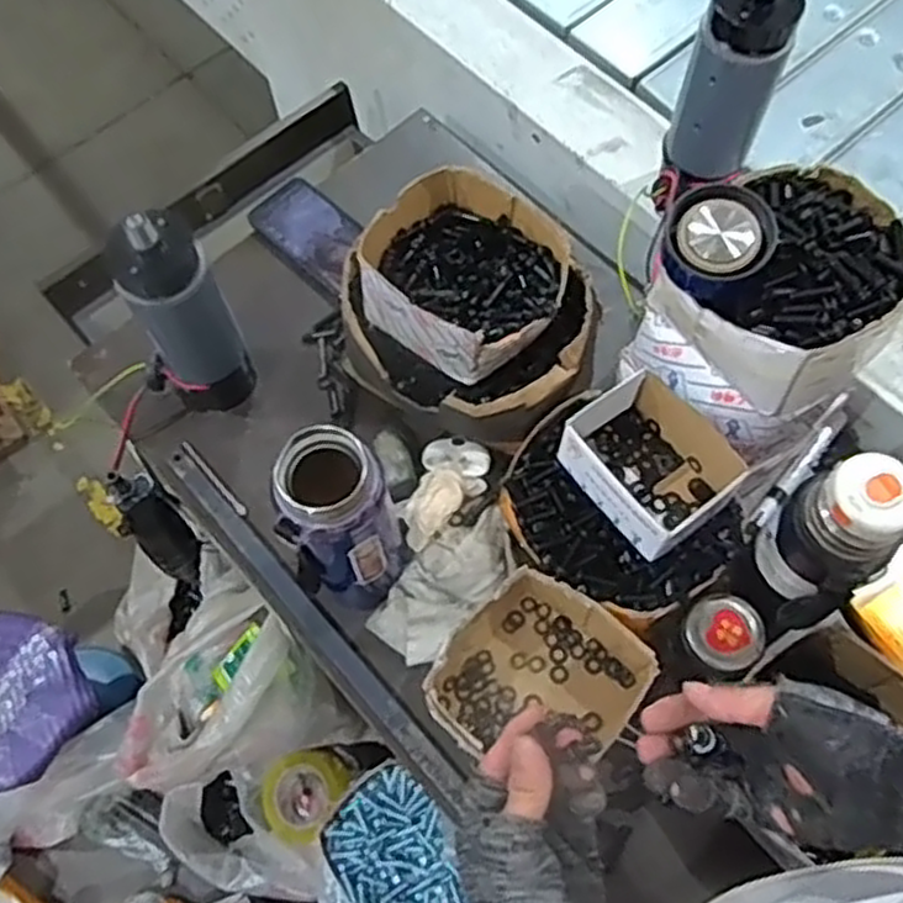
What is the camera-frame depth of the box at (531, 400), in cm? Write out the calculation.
Opposite edges: (472, 169), (472, 438)
Actual size parallel to the image plane ≈ 24.3 cm
Size in the image = 438 - 169 = 269 px
Focal length ≈ 850 px
Distance = focal length · actual size / size in the image = 850 · 24.3 / 269 = 76.8 cm
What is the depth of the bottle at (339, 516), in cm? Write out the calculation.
Opposite edges: (304, 427), (370, 609)
Actual size parallel to the image plane ≈ 14.8 cm
Size in the image = √((370 - 304)² + (609 - 427)²) = 194 px
Distance = focal length · actual size / size in the image = 850 · 14.8 / 194 = 64.8 cm
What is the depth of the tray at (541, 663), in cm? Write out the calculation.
Opposite edges: (603, 607), (475, 759)
Actual size parallel to the image plane ≈ 15.7 cm
Size in the image = √((603 - 475)² + (759 - 607)²) = 199 px
Distance = focal length · actual size / size in the image = 850 · 15.7 / 199 = 67.1 cm
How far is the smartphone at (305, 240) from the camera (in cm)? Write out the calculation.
Opposite edges: (248, 214), (339, 294)
Actual size parallel to the image plane ≈ 12.8 cm
Size in the image = √((339 - 248)² + (294 - 214)²) = 121 px
Distance = focal length · actual size / size in the image = 850 · 12.8 / 121 = 89.9 cm
